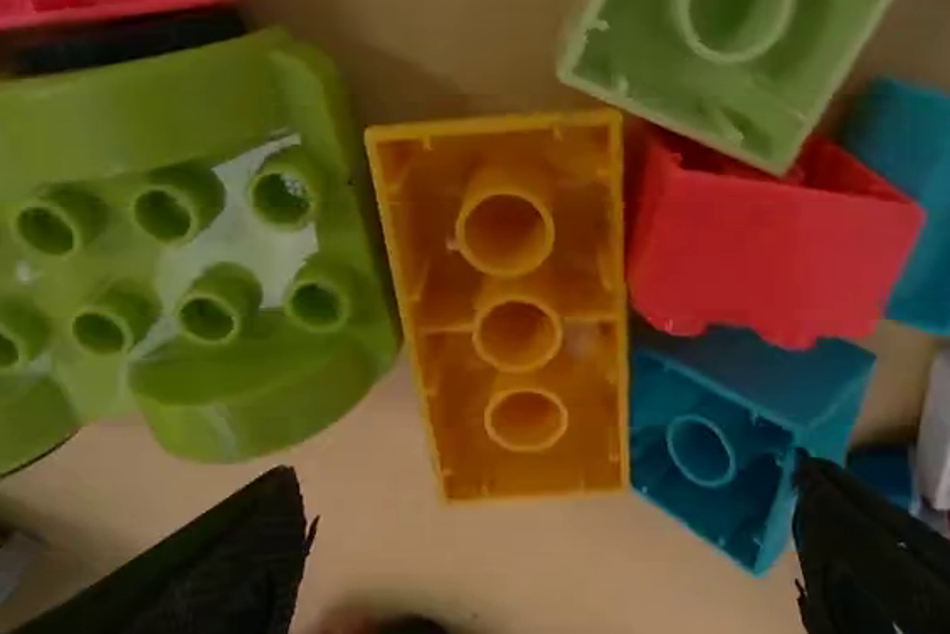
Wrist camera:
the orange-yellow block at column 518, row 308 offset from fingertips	Left 0.5 centimetres / up 2.1 centimetres / forward 2.0 centimetres.
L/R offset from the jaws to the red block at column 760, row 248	Right 2.7 centimetres.
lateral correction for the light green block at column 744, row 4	Right 2.4 centimetres.
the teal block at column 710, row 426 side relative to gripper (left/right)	Right.
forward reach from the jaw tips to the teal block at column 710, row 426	2.2 centimetres.
